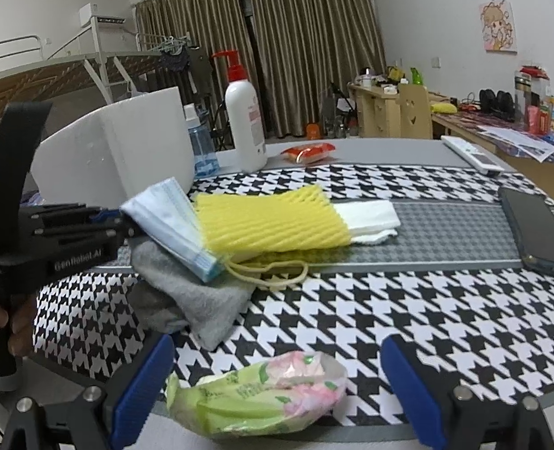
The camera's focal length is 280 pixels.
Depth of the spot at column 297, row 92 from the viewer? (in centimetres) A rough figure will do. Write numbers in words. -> three hundred forty-three centimetres
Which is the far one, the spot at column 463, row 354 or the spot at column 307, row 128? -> the spot at column 307, row 128
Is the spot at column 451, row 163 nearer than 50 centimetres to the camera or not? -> yes
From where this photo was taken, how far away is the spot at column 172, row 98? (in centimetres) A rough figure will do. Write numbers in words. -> thirty-four centimetres
